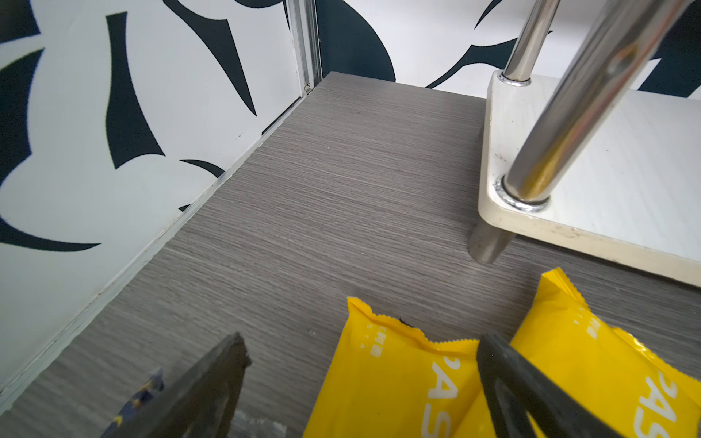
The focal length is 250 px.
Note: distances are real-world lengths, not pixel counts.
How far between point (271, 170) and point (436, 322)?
0.202 metres

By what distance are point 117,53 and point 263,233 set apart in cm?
18.7

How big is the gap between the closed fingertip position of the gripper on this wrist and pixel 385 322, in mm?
47

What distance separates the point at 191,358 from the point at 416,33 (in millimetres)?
435

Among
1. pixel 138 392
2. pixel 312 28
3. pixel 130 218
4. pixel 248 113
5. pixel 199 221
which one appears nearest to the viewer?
pixel 138 392

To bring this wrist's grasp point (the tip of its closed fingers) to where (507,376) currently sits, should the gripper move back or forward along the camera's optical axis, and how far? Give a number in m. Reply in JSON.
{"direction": "back", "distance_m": 0.018}

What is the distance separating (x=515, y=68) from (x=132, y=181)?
1.271ft

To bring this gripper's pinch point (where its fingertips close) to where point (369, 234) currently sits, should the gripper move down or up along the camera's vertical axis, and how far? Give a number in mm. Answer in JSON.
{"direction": "up", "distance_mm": 32}

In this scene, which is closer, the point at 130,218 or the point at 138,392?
the point at 138,392

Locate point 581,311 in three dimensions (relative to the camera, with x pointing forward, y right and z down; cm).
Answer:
(13.7, 12.5, 5.3)

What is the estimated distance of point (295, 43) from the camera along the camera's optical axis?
1.272ft

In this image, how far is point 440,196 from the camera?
236 mm

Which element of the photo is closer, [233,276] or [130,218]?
[233,276]

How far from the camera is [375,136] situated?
299mm

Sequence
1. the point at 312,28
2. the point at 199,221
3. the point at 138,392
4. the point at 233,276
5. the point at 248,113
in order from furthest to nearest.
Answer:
the point at 312,28 → the point at 248,113 → the point at 199,221 → the point at 233,276 → the point at 138,392

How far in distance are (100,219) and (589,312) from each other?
376 mm

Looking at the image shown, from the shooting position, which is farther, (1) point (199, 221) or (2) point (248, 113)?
(2) point (248, 113)

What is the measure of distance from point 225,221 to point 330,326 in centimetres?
12.7

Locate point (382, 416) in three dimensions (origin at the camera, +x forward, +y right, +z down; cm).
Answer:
(11.2, 1.2, 8.8)

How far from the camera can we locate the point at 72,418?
0.127m

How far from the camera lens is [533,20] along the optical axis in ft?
0.686

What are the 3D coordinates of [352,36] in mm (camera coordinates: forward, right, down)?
(397, -8, -265)

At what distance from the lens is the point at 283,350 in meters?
0.148

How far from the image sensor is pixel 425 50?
371 millimetres

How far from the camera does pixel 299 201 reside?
229 mm

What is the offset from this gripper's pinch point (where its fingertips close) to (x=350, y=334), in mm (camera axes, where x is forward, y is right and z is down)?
(42, -4, 14)

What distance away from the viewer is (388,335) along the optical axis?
13.3 cm
